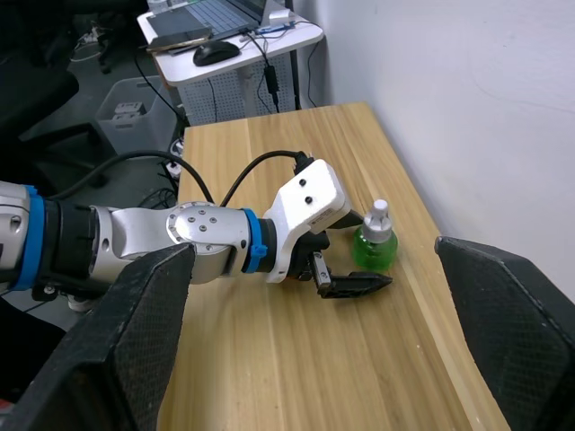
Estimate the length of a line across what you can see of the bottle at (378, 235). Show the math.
Physical size ≈ 3.8 cm
Edge pixels: (354, 235), (395, 235)
Size in pixels = 395 − 354 = 41 px
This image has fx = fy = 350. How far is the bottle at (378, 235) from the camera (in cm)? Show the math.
Depth = focal length × physical size / size in pixels = 350 × 3.8 / 41 = 32.4 cm
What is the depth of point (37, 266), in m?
0.216
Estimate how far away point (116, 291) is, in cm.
7.2
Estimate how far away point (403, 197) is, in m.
0.417
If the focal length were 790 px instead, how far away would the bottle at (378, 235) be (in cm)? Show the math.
Depth = focal length × physical size / size in pixels = 790 × 3.8 / 41 = 73.2 cm
